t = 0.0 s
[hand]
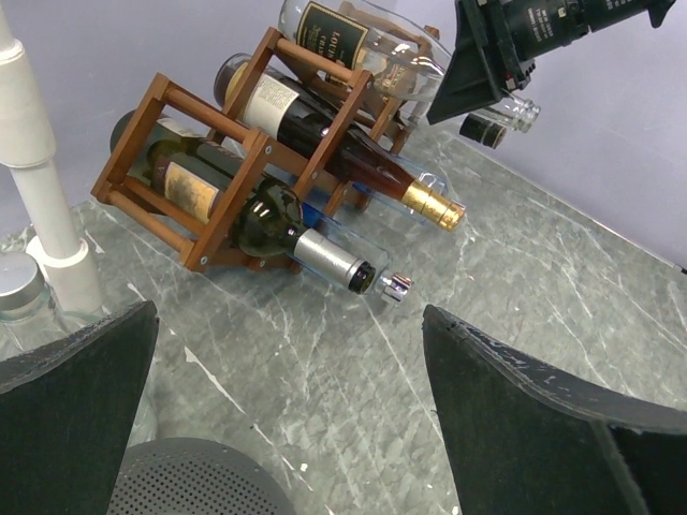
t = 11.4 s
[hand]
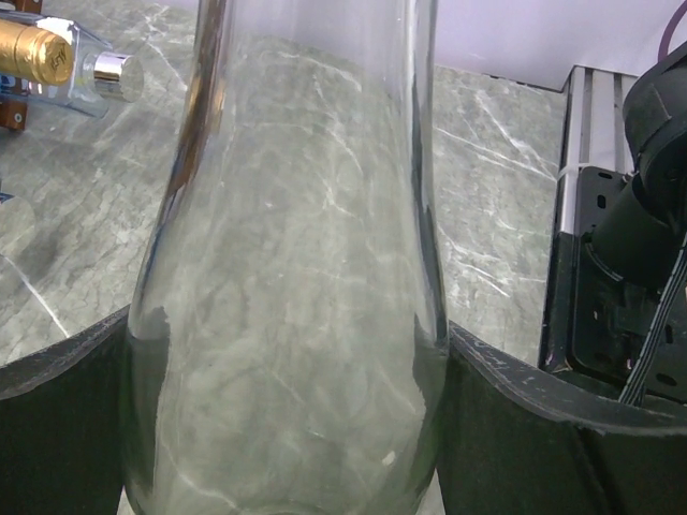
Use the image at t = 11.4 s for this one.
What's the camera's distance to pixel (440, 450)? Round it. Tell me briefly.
Along the camera's viewing axis, pixel (440, 450) is 0.12 m out.
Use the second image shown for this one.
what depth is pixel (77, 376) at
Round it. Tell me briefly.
The depth of pixel (77, 376) is 0.09 m.
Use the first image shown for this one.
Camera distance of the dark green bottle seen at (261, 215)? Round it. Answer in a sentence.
The dark green bottle seen at (261, 215) appears at a camera distance of 0.40 m.
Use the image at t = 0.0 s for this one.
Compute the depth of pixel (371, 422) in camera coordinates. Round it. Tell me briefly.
The z-distance from the camera to pixel (371, 422) is 0.47 m.
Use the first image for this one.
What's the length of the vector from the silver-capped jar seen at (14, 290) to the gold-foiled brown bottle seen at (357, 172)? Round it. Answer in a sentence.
In the real scene, the silver-capped jar seen at (14, 290) and the gold-foiled brown bottle seen at (357, 172) are separated by 0.36 m, point to point.
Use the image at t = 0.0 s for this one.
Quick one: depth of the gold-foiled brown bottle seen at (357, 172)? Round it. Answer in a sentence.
The distance from the camera to the gold-foiled brown bottle seen at (357, 172) is 0.51 m.
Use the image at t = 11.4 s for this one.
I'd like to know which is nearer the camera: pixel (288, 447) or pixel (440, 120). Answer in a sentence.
Comparing pixel (288, 447) and pixel (440, 120), the smaller distance from the camera belongs to pixel (288, 447).
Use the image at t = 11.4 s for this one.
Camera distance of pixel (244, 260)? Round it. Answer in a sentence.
Seen from the camera, pixel (244, 260) lies at a depth of 0.11 m.
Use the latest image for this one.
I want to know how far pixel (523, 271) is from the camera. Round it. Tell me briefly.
The depth at pixel (523, 271) is 0.34 m.
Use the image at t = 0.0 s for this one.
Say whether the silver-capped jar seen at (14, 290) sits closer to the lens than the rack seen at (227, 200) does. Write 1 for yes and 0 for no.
1
